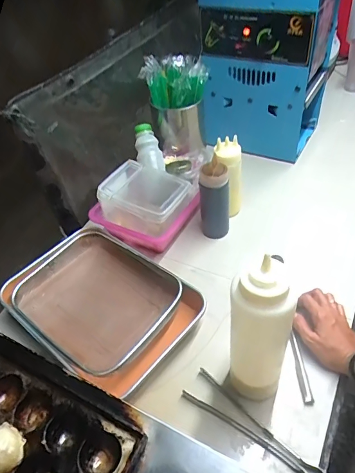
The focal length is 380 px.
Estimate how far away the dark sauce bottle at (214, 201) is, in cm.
77.3
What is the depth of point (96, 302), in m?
0.688
